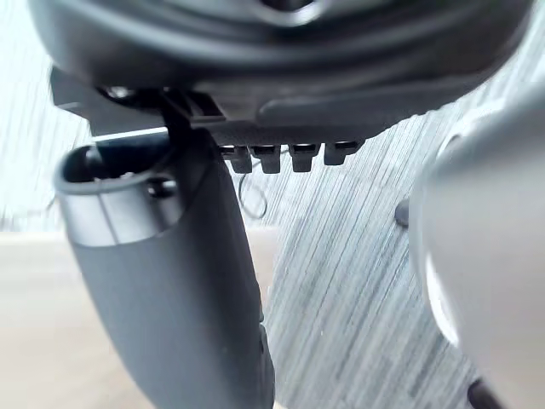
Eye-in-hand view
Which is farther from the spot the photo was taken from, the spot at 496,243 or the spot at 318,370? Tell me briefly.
The spot at 318,370 is deeper.
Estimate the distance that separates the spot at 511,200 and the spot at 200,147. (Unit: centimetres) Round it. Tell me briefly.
Somewhere around 14 centimetres.
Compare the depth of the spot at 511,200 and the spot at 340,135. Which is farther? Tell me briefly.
It would be the spot at 511,200.
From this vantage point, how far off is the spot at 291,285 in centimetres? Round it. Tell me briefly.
I'd estimate 66 centimetres.
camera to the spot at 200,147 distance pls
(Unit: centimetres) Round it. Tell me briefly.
Roughly 6 centimetres from the viewpoint.
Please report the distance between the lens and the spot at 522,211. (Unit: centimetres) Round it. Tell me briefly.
Somewhere near 11 centimetres.
